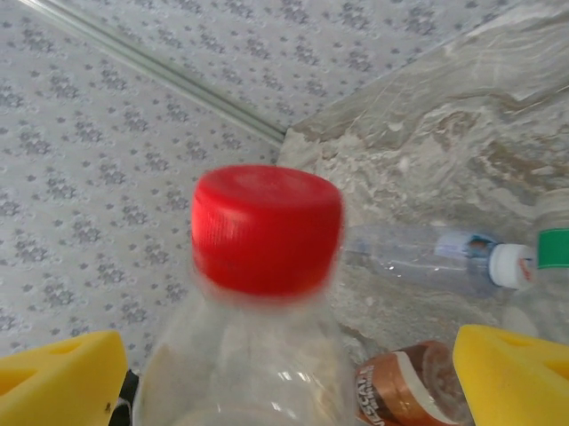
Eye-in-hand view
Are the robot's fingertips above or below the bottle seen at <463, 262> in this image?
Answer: below
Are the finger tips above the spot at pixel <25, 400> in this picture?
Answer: yes
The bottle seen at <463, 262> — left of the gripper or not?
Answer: no
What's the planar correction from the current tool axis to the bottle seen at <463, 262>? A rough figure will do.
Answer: 6 in to the right and 4 in down
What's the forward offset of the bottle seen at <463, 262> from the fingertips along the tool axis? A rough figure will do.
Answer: 7 in
